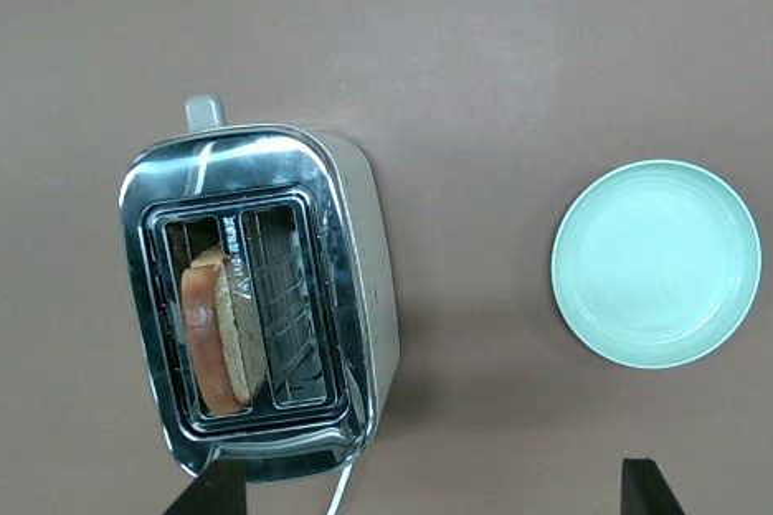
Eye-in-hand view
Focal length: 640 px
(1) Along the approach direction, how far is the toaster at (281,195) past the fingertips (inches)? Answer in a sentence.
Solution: In the gripper's forward direction, the gap from the tips to the toaster at (281,195) measures 10.5 in.
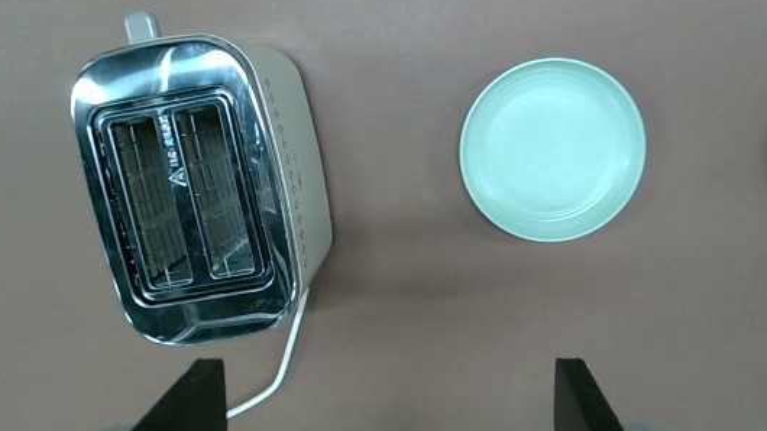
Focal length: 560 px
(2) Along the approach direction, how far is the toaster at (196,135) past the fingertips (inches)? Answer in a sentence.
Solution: In the gripper's forward direction, the gap from the tips to the toaster at (196,135) measures 11.9 in.
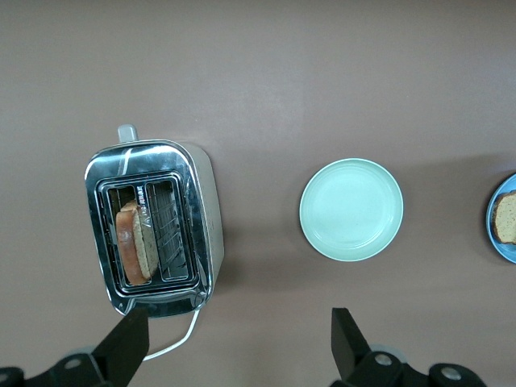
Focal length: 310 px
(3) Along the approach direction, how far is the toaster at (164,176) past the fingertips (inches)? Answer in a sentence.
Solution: In the gripper's forward direction, the gap from the tips to the toaster at (164,176) measures 10.0 in.
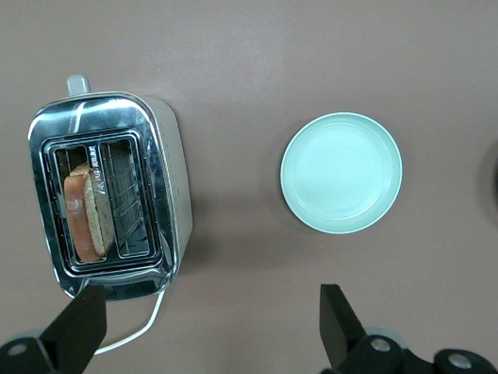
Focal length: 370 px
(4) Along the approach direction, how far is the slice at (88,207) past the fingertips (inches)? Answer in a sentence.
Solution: In the gripper's forward direction, the gap from the tips to the slice at (88,207) measures 8.8 in.
